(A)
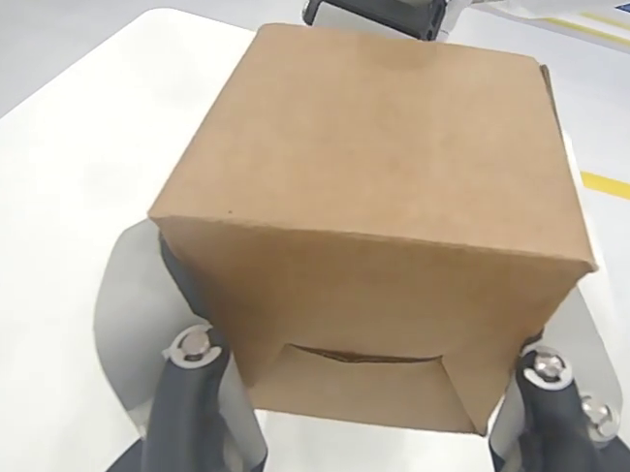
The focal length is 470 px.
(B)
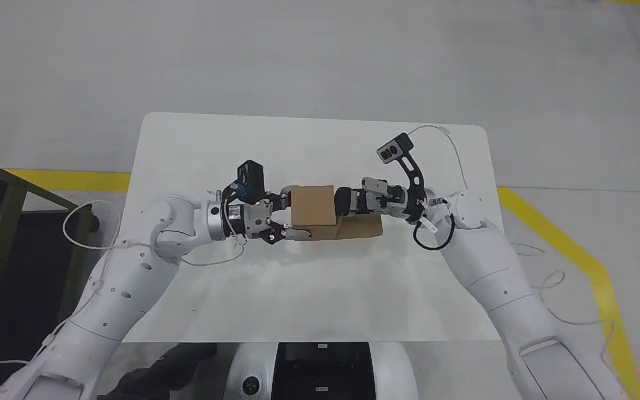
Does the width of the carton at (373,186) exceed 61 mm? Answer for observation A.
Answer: yep
